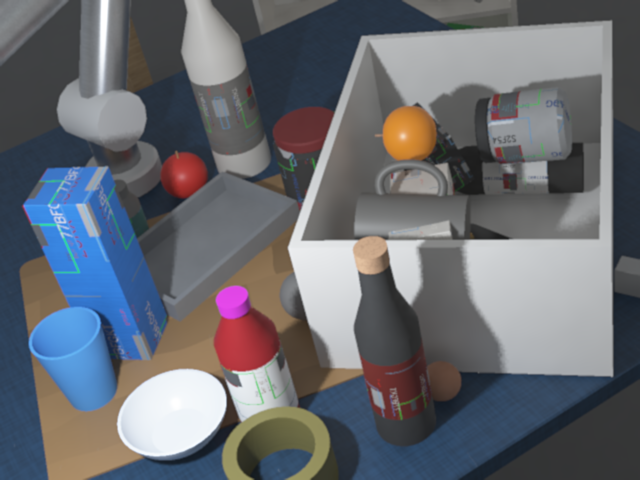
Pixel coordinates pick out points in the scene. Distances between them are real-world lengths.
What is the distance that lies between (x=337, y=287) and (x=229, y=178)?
388mm

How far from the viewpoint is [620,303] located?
1096mm

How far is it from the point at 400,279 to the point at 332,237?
0.142 meters

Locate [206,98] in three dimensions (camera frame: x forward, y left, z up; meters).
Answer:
(1.326, 0.146, 0.182)

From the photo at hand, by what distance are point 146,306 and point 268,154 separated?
34.9 cm

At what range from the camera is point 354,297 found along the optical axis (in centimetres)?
102.2

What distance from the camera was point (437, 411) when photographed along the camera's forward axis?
1030 mm

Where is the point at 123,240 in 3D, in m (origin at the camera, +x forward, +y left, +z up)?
(1.096, 0.209, -0.001)

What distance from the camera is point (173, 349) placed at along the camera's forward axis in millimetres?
1167

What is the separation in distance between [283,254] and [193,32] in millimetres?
298

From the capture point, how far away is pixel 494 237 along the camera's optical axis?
1.193 m

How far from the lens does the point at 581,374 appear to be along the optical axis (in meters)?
1.027

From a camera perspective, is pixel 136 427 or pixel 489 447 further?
pixel 136 427

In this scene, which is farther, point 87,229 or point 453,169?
point 453,169

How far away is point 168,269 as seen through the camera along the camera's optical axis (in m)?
1.274

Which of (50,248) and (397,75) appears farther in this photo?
(397,75)

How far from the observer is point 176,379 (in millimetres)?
1091
